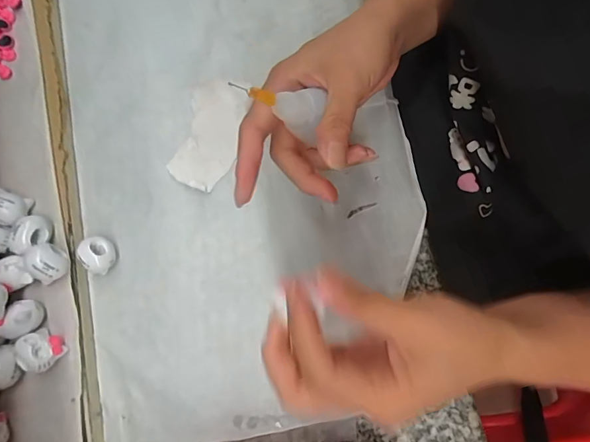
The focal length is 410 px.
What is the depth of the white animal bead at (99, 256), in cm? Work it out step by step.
Edge pixels: (76, 255), (117, 255)
Real size: about 2.8 cm
Size in pixels = 117 - 76 = 41 px
Depth = focal length * real size / size in pixels = 410 * 2.8 / 41 = 28.0 cm
